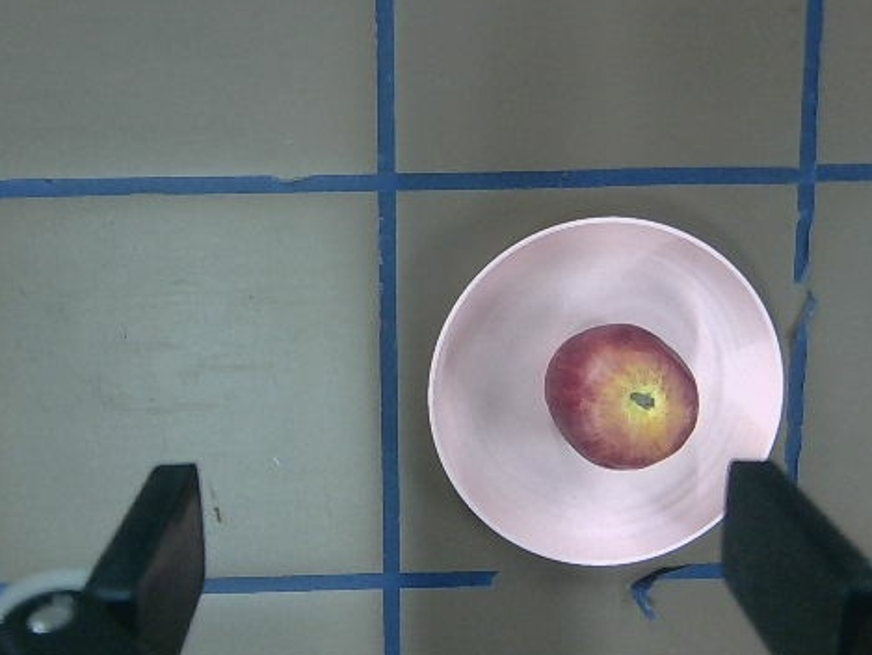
[request] Would shoving the apple leftward bring it closer to the middle of the picture?
[reply] yes
[request] If this image is rotated 90 degrees clockwise, would the apple end up above or below the gripper?
[reply] below
